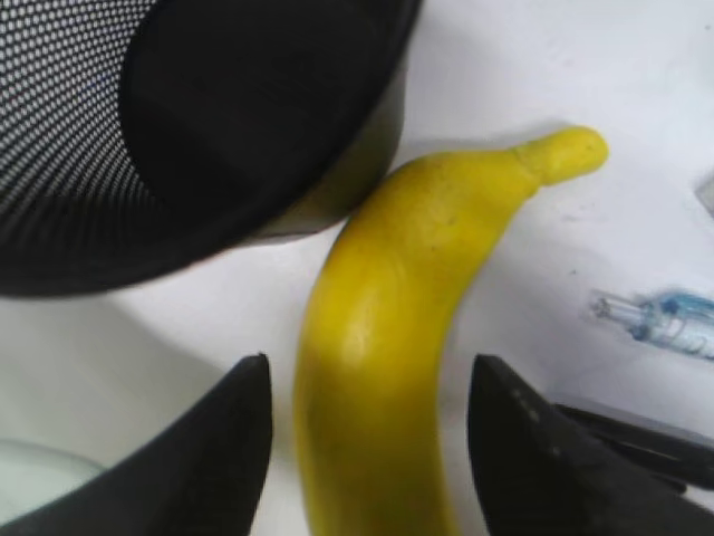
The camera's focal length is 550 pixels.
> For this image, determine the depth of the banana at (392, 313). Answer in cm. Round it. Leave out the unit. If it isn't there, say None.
12
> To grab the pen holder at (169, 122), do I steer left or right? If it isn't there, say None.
left
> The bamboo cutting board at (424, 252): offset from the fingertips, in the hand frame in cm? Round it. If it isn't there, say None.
None
